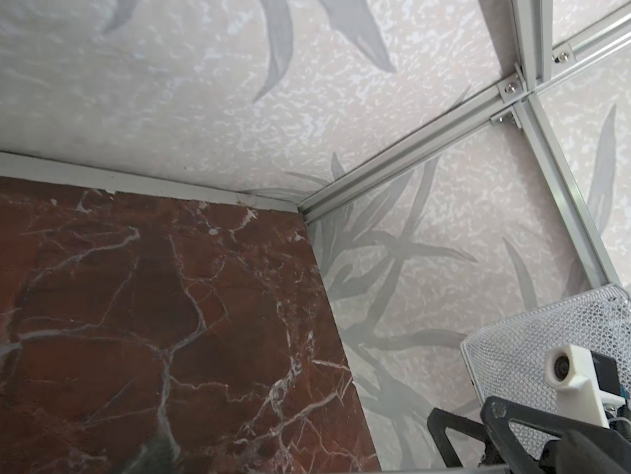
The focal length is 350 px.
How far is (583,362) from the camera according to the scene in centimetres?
23.4

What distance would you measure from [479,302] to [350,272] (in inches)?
8.57

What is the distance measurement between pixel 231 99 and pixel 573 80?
41.5 centimetres

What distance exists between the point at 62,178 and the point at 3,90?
70mm

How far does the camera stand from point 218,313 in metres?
0.394

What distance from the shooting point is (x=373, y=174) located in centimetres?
55.0

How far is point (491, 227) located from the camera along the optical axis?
463 millimetres

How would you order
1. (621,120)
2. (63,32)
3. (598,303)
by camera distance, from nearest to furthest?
(63,32), (598,303), (621,120)

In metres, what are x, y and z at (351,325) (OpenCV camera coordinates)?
(0.065, 0.142, 0.593)

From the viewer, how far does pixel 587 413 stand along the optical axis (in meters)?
0.223

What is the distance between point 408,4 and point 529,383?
43.6 centimetres

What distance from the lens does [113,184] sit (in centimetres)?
36.8

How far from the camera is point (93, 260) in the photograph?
0.328 meters

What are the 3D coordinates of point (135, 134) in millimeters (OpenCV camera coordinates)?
(-158, -86, 362)

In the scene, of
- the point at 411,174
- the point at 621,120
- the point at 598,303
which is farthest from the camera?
the point at 411,174

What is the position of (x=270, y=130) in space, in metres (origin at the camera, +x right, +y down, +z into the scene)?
(-0.046, -0.112, 0.417)

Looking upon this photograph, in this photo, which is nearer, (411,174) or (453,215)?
(453,215)

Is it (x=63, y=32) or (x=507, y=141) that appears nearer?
(x=63, y=32)

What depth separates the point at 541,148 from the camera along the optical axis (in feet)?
1.324

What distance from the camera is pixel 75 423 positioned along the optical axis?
0.904 ft

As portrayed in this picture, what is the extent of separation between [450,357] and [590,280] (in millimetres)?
218

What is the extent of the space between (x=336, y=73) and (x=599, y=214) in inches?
14.04

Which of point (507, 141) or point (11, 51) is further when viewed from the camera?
point (507, 141)
